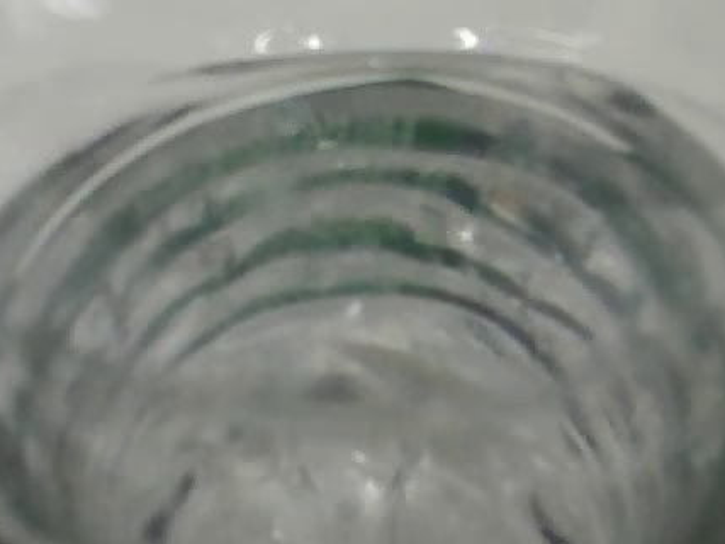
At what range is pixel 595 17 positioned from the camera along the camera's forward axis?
258mm

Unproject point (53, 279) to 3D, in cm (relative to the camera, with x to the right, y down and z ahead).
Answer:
(-6.5, 0.1, 17.6)

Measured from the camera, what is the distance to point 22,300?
17.3 cm

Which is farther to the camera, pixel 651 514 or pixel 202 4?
pixel 202 4

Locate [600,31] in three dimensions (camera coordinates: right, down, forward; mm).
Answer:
(73, -74, 251)

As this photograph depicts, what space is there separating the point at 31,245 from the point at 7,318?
21 mm

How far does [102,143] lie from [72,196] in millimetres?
22

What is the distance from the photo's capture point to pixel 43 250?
0.599 feet

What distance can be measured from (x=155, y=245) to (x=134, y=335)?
0.026 meters

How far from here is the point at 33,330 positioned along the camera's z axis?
16.7 cm

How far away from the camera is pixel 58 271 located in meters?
0.178

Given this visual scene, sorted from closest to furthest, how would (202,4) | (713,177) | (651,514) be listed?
(651,514)
(713,177)
(202,4)

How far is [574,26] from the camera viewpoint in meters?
0.256

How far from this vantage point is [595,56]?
0.790 ft

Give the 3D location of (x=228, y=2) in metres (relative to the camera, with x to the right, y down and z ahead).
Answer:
(-0.046, -0.092, 0.278)

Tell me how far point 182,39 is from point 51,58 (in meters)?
0.039

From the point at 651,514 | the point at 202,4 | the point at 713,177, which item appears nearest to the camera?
the point at 651,514

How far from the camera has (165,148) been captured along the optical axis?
21.3 cm

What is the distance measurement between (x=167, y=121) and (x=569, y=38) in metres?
0.124

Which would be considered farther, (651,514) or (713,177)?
(713,177)

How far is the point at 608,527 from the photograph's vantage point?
0.308ft

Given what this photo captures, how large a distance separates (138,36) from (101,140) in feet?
0.195
